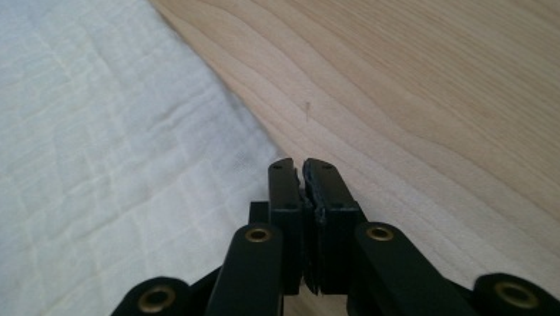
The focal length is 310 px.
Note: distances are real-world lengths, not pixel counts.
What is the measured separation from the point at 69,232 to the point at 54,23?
0.411 feet

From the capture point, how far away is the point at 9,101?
5.79 inches

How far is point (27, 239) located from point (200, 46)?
4.38 inches

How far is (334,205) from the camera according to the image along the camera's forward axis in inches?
2.94

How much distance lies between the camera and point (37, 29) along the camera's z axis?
6.63 inches

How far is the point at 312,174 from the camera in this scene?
9.0 centimetres

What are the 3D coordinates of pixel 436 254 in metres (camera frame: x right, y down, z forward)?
(0.053, 0.032, 0.105)

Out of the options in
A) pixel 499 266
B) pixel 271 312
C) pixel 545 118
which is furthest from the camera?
pixel 545 118

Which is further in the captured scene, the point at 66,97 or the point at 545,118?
the point at 66,97

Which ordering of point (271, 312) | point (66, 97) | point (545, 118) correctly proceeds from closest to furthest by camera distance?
point (271, 312) < point (545, 118) < point (66, 97)

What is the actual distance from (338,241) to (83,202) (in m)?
0.104

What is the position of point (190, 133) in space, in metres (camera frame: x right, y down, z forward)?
(-0.038, -0.011, 0.132)

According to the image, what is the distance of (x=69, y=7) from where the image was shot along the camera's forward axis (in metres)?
0.175

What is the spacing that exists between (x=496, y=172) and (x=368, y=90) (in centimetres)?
5.8

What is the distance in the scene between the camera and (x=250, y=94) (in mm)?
139

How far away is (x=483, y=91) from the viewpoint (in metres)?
0.132

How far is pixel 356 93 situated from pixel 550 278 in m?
0.092

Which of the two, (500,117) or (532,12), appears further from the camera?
(532,12)

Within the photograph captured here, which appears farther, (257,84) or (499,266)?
(257,84)

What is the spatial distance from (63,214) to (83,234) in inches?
0.53

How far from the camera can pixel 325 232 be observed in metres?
0.073

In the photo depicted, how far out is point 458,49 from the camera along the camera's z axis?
0.142 metres

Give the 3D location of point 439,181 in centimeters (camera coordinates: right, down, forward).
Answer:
(5.9, 0.9, 11.6)
